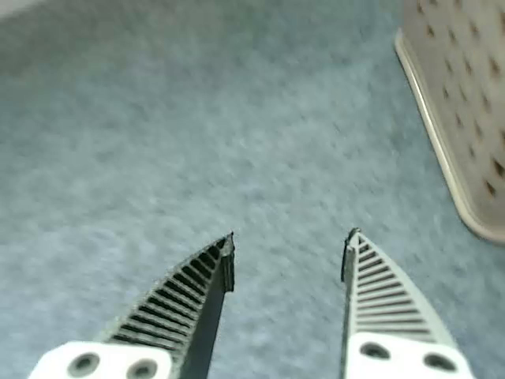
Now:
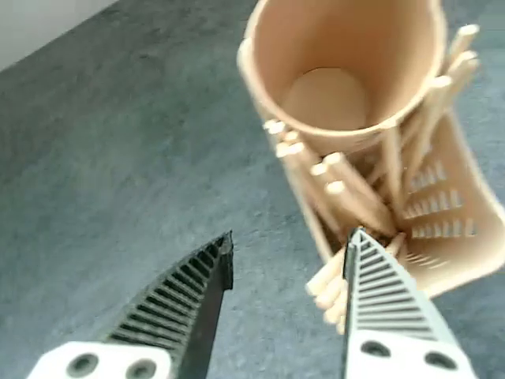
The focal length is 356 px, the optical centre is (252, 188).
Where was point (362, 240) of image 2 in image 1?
on the gripper
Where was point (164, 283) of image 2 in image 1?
on the gripper
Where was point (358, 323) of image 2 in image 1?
on the gripper
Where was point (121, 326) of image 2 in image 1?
on the gripper
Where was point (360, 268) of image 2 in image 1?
on the gripper
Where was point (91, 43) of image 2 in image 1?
out of view
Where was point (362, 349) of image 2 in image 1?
on the gripper
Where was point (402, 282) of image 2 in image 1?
on the gripper
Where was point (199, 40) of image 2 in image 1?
out of view
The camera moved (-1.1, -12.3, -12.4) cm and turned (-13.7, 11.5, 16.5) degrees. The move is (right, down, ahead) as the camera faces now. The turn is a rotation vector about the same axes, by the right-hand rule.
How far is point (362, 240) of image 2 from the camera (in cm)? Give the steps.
In image 1: it moves with the camera, so can't triangulate
Depth ≈ 12.1 cm
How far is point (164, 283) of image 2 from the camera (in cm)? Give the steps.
In image 1: it moves with the camera, so can't triangulate
Depth ≈ 10.3 cm
